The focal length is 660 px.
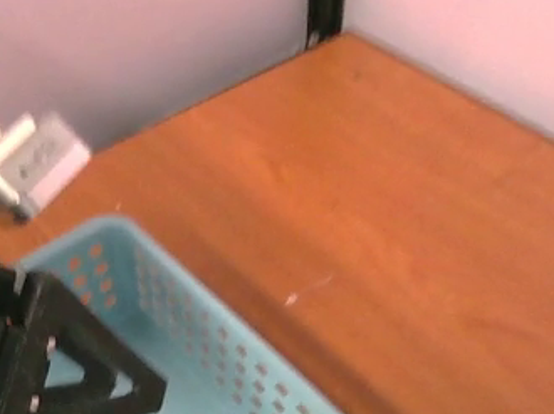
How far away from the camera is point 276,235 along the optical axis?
49.5cm

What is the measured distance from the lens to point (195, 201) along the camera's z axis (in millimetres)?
518

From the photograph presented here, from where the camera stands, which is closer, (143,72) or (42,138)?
(42,138)

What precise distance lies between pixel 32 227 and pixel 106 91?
178 millimetres

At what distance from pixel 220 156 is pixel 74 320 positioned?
333 millimetres

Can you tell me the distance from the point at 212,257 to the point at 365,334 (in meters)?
0.123

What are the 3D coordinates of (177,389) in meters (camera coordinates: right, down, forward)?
(-0.061, 0.112, 0.393)

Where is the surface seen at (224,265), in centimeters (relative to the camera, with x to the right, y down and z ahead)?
(-3.9, 4.3, 47.2)

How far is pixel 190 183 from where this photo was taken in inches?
20.94

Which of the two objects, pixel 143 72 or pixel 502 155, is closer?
pixel 502 155

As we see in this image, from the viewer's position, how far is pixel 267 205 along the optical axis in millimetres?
517

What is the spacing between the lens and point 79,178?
21.00 inches

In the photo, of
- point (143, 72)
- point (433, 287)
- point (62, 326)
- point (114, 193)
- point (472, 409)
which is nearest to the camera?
point (62, 326)

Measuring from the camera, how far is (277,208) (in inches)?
20.26

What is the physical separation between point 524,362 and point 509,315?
1.45 inches

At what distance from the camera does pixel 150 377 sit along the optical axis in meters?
0.265

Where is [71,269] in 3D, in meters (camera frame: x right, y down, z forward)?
(-0.126, 0.038, 0.392)

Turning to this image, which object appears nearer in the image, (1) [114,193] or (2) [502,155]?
(1) [114,193]

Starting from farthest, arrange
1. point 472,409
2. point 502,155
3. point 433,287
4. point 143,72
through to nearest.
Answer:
1. point 143,72
2. point 502,155
3. point 433,287
4. point 472,409

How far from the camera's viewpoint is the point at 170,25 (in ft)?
2.051

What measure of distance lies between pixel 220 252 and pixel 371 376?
142 mm

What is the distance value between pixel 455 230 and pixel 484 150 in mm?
103

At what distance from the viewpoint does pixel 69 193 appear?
0.520 m
